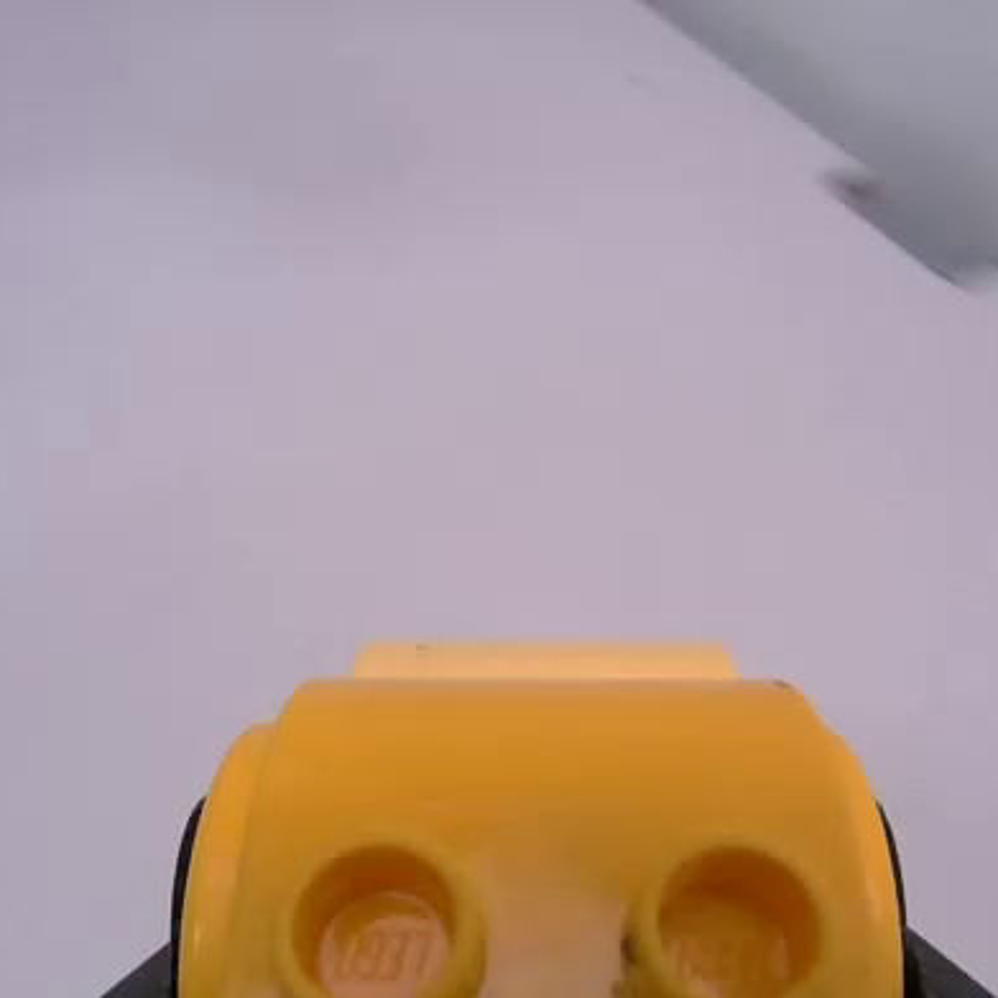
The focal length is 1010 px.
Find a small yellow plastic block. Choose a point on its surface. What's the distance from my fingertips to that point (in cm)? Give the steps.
Where the fingertips would meet: at (549, 991), depth ~ 9.5 cm
Small yellow plastic block: at (542, 930), depth ~ 6.8 cm
Ahead = object depth - fingertip depth = 6.8 - 9.5 = -2.7 cm
Right of the fingertips ~ -0.1 cm
Down from the fingertips ~ -1.4 cm
Straight-line distance = sqrt(ahead**2 + right**2 + down**2) = sqrt((-2.7)**2 + (-0.1)**2 + (-1.4)**2) = 3.0 cm
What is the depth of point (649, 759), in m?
0.076
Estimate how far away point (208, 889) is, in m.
0.074
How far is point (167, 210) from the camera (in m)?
0.280
